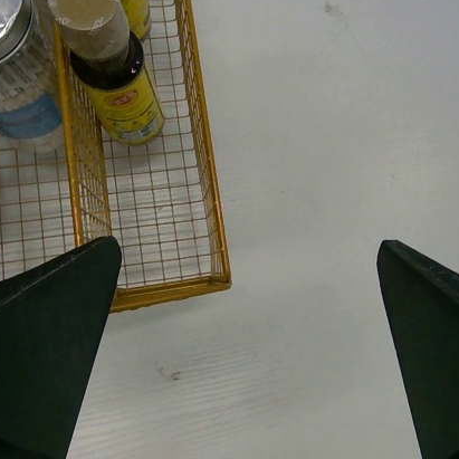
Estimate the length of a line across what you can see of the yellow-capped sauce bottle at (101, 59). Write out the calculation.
Actual span ≈ 3.5 cm
Opposite edges: (75, 72), (139, 41)
Apparent span = √((139 - 75)² + (72 - 41)²) = 71 px
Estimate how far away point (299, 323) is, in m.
0.362
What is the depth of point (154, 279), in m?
0.342
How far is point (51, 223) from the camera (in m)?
0.331
